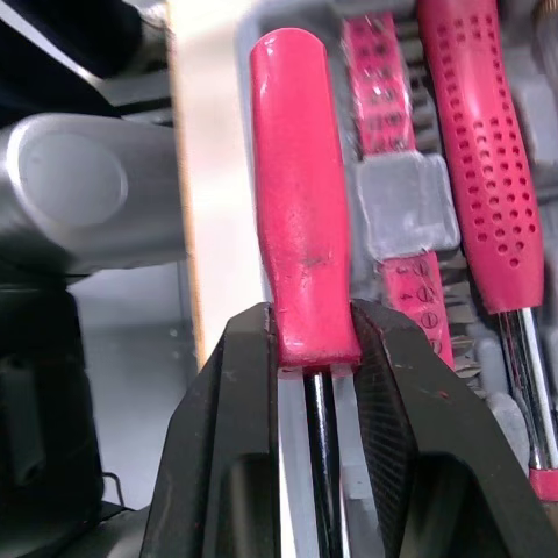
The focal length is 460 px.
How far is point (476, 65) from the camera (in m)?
0.135
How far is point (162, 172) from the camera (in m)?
0.286
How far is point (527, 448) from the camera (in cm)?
12.5
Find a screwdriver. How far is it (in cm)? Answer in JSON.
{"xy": [299, 171], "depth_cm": 9.5}
